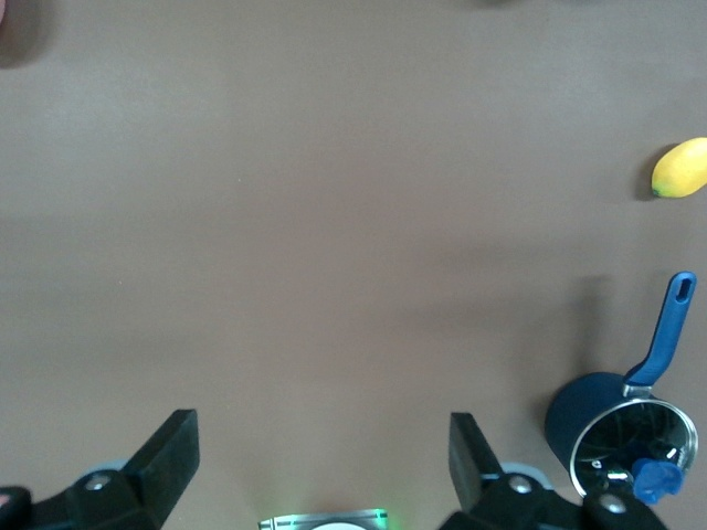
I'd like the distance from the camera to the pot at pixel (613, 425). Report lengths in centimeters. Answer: 56.5 centimeters
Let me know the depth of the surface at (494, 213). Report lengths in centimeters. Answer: 54.9 centimeters
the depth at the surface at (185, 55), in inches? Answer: 18.9 inches
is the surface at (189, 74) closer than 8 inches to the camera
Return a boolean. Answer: false
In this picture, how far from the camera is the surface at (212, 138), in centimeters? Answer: 50.5 centimeters
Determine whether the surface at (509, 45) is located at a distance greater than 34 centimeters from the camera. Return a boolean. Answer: true
